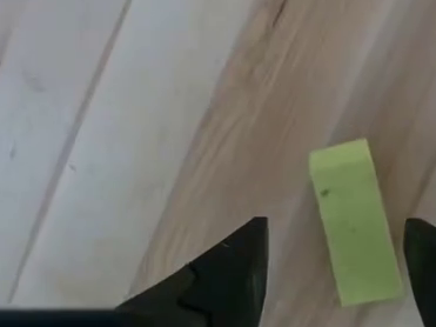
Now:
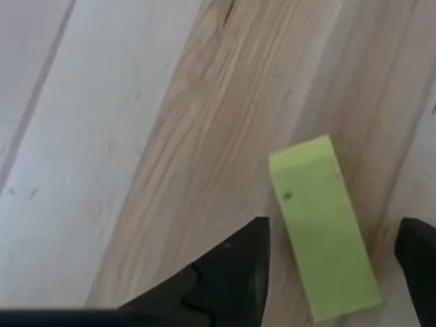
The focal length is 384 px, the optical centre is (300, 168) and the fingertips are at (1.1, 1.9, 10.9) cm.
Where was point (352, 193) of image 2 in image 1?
[384, 192]
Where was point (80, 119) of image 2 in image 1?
[136, 108]
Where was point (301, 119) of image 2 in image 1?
[341, 120]
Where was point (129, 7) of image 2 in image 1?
[185, 7]
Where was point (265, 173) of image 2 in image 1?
[305, 169]
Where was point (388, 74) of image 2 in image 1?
[425, 87]
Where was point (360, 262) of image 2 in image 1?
[386, 255]
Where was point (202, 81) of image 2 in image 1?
[250, 79]
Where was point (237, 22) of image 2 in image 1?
[286, 24]
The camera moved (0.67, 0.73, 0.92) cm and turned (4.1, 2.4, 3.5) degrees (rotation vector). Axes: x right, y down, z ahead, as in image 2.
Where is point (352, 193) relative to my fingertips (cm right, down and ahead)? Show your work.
In image 1: (384, 192)
Lens distortion: small
Without the rotation = (384, 192) rotated by (-4.1, -2.4, -3.5) degrees = (370, 215)
Disparity in y = 215 - 193 = 22 px
Pixels from centre = 215 - 168 = 47 px
Depth = (focal length * move down - pixels from centre * move ahead) / disparity = (384 * 0.73 - 47 * 0.92) / 22 = (280.32 - 43.24) / 22 = 237.08 / 22 = 10.8 cm
Right of the camera = (x - centre x) * depth / focal length = (352 - 300) * 10.8 / 384 = 1.5 cm
Down from the camera = (y - centre y) * depth / focal length = (193 - 168) * 10.8 / 384 = 0.7 cm
From the fingertips = (right, down, depth) - fingertips = (1.5, 0.7, 10.8) - (1.1, 1.9, 10.9) = (0.4, -1.2, -0.1) cm
Between the fingers? maybe
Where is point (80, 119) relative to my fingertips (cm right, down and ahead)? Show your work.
In image 1: (136, 108)
Lens distortion: small
Without the rotation = (136, 108) rotated by (-4.1, -2.4, -3.5) degrees = (115, 146)
Disparity in x = 115 - 80 = 35 px
Pixels from centre = 115 - 300 = -185 px
Depth = (focal length * move right - pixels from centre * move ahead) / disparity = (384 * 0.67 - (-185) * 0.92) / 35 = (257.28 - (-170.2)) / 35 = 427.48 / 35 = 12.2 cm
Right of the camera = (x - centre x) * depth / focal length = (80 - 300) * 12.2 / 384 = -7.0 cm
Down from the camera = (y - centre y) * depth / focal length = (119 - 168) * 12.2 / 384 = -1.6 cm
From the fingertips = (right, down, depth) - fingertips = (-7.0, -1.6, 12.2) - (1.1, 1.9, 10.9) = (-8.1, -3.5, 1.3) cm
Between the fingers? no
